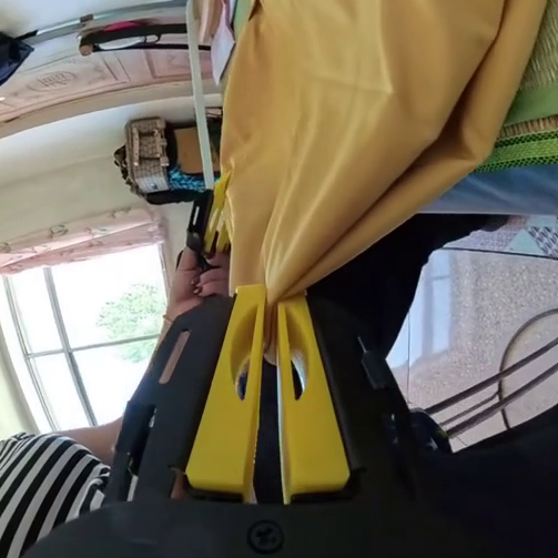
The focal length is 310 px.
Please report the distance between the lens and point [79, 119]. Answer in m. I'd say 1.931 m.
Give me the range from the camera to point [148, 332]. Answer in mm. It's about 3404 mm away.
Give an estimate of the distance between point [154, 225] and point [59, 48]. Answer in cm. Best guess: 205.2 cm.
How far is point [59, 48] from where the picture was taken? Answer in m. Maybe 1.045 m.
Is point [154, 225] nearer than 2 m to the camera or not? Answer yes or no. no
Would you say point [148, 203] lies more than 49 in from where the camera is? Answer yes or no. yes
